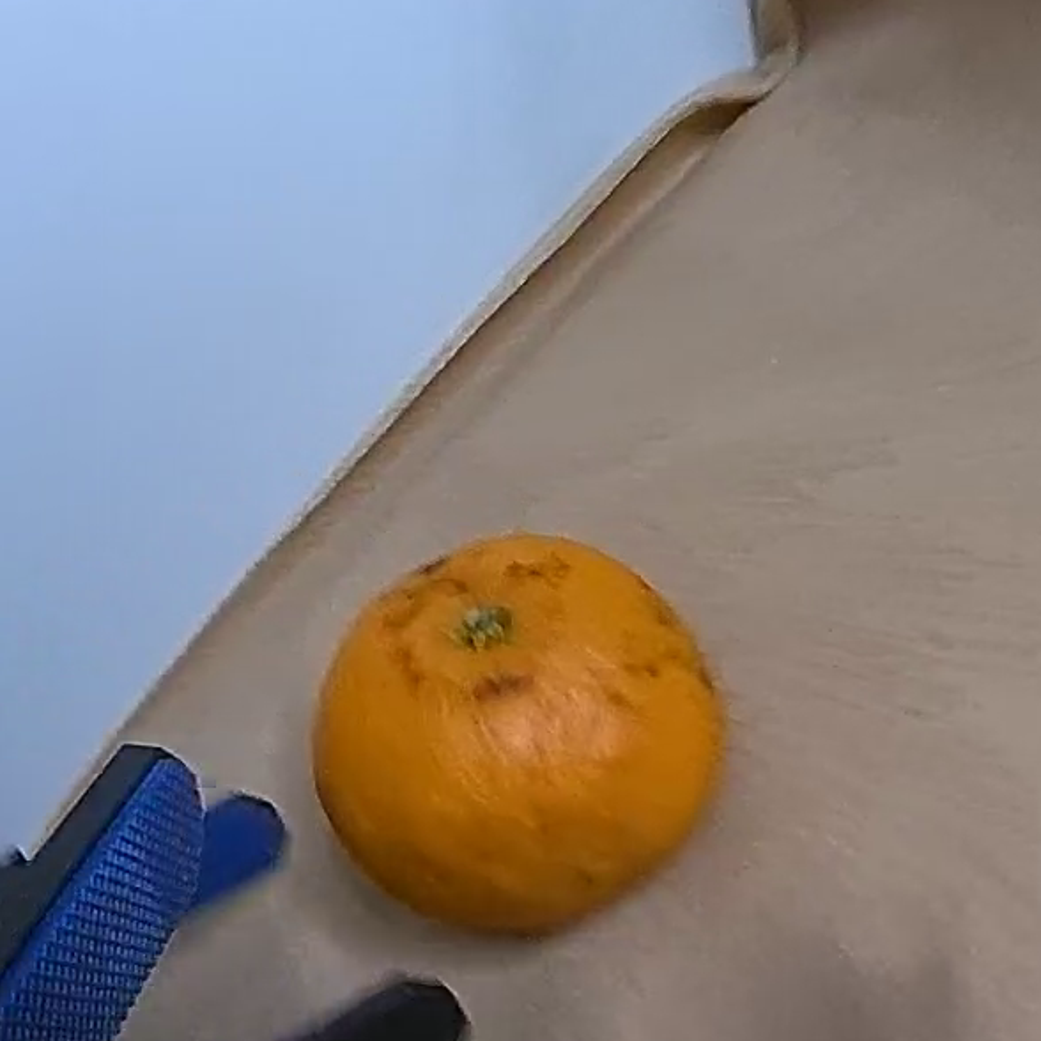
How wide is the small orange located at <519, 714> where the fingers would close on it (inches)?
2.7
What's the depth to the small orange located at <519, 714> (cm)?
16.4
